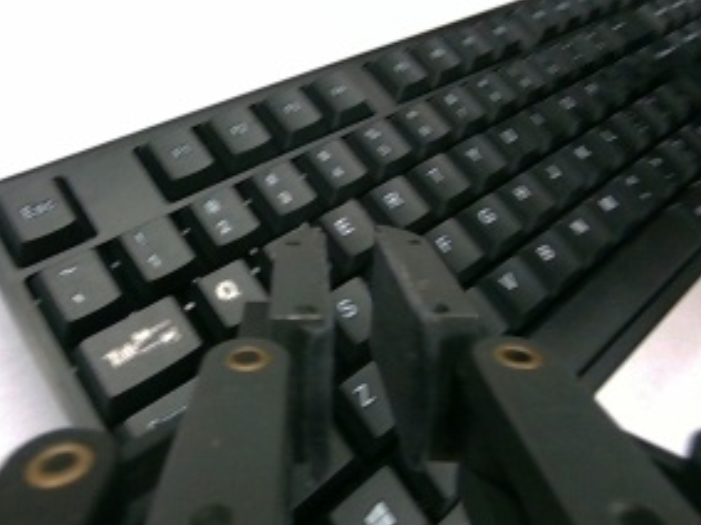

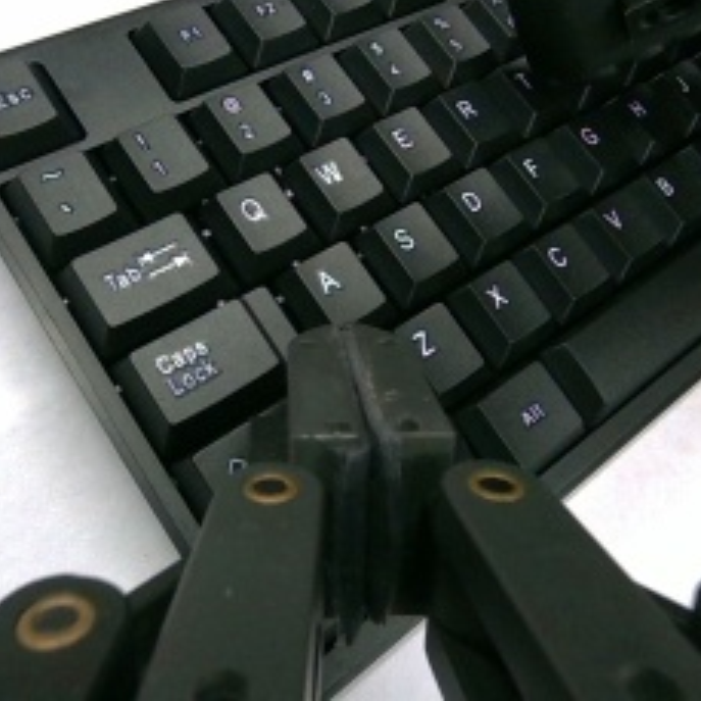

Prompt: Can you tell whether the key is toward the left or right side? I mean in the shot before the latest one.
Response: left

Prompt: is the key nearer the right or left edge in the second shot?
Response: left

